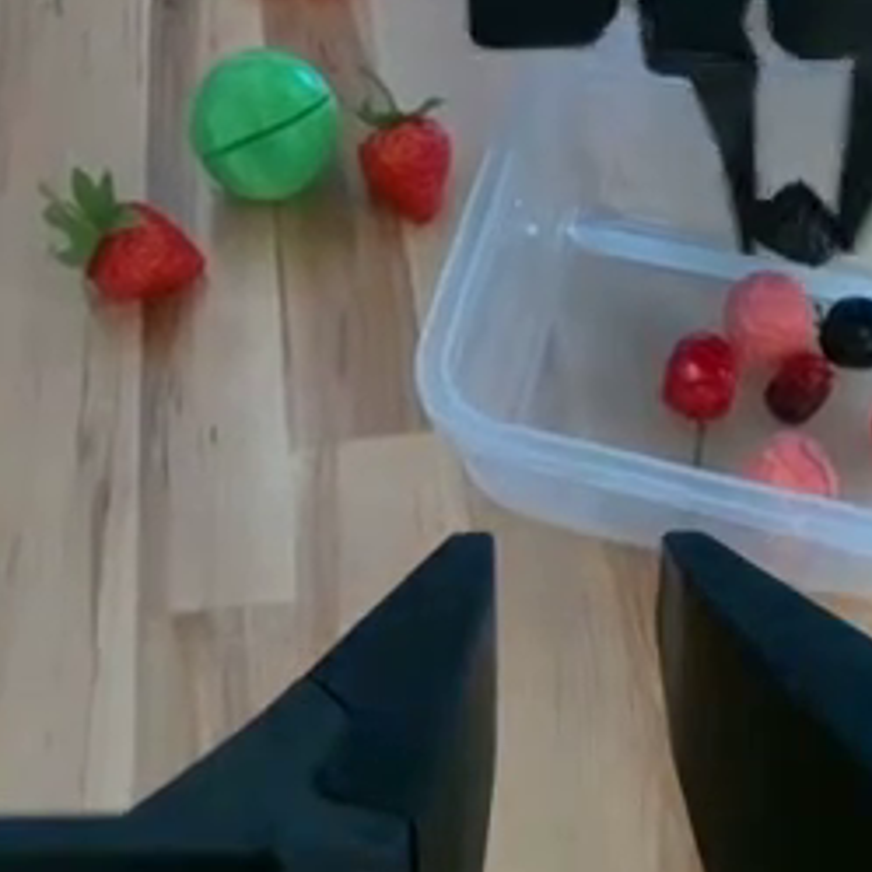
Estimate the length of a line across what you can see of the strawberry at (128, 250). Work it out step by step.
Real span: about 4.5 cm
Opposite edges: (64, 198), (175, 288)
Span in pixels = sqrt((175 - 64)^2 + (288 - 198)^2) = 143 px
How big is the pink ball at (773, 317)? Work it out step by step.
Real span: about 2.8 cm
Opposite edges: (725, 323), (815, 313)
Span in pixels = sqrt((815 - 725)^2 + (323 - 313)^2) = 91 px
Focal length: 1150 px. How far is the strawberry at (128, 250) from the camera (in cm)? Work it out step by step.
Depth = focal length * real span / span in pixels = 1150 * 4.5 / 143 = 36.2 cm
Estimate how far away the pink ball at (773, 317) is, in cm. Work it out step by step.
Depth = focal length * real span / span in pixels = 1150 * 2.8 / 91 = 35.4 cm
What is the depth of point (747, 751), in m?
0.080
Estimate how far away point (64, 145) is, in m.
0.406
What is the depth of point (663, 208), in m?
0.401
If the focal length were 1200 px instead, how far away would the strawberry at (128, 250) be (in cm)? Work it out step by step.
Depth = focal length * real span / span in pixels = 1200 * 4.5 / 143 = 37.8 cm
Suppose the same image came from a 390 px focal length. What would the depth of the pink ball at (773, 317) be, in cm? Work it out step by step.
Depth = focal length * real span / span in pixels = 390 * 2.8 / 91 = 12.0 cm
